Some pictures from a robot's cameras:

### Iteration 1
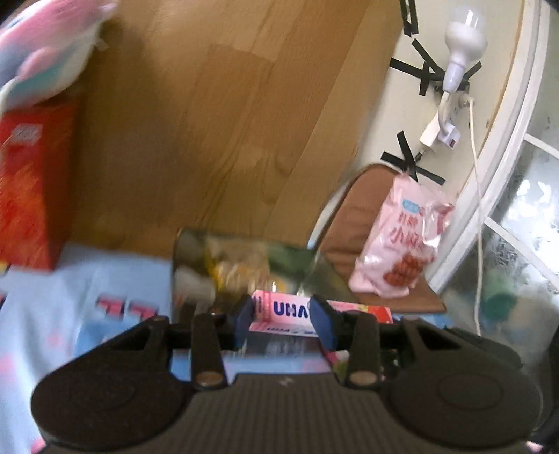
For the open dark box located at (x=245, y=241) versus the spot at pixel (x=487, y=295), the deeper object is the spot at pixel (x=487, y=295).
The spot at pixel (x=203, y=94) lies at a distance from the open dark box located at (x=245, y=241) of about 195 mm.
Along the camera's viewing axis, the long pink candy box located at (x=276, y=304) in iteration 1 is 148 mm out.
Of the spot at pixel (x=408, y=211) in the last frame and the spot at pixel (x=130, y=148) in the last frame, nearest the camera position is the spot at pixel (x=130, y=148) in the last frame.

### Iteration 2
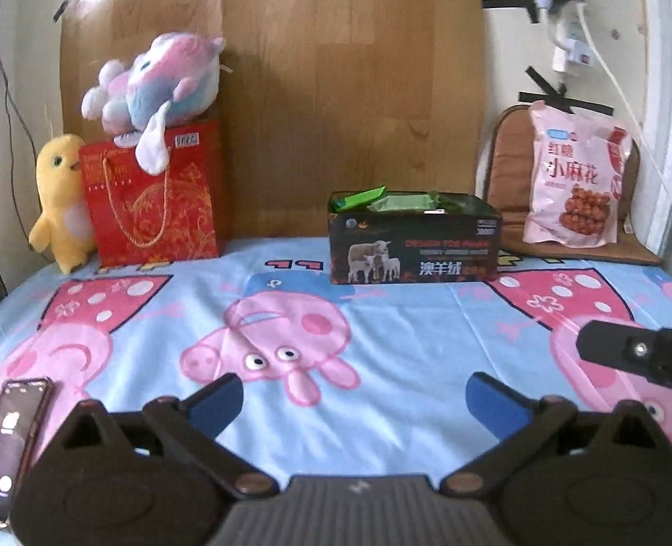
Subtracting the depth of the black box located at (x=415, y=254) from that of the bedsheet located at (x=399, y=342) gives -82 mm.
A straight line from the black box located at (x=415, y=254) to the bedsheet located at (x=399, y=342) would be 121 mm long.
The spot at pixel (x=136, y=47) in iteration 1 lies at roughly 208 mm from the camera.
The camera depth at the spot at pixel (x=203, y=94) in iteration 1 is 274 mm.
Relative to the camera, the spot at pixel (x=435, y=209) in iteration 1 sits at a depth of 435 mm.
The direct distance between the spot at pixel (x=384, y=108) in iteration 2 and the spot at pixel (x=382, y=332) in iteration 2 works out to 353 mm.
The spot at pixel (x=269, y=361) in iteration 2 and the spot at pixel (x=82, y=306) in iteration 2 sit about 281 mm from each other.
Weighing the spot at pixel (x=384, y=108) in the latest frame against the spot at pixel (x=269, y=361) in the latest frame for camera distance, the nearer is the spot at pixel (x=269, y=361) in the latest frame.
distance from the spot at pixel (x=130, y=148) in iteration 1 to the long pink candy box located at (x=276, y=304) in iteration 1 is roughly 286 mm
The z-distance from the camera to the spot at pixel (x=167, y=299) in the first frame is 284 mm.
